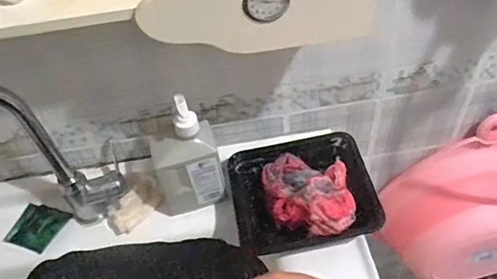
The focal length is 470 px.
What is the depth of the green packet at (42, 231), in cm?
72.0
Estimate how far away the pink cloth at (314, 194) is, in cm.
64.1
